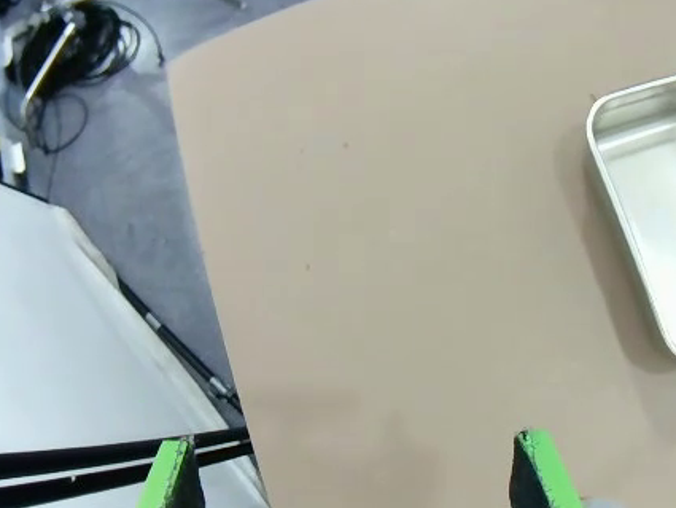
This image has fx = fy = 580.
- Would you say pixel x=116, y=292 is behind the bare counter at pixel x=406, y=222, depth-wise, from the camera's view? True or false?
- True.
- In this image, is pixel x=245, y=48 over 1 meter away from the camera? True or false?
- False.
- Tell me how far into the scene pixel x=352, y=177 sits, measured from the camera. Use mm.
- About 418 millimeters.
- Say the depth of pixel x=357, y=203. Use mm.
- About 413 millimeters.
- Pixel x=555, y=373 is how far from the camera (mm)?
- About 359 millimeters.
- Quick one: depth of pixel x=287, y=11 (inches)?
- About 18.2 inches.
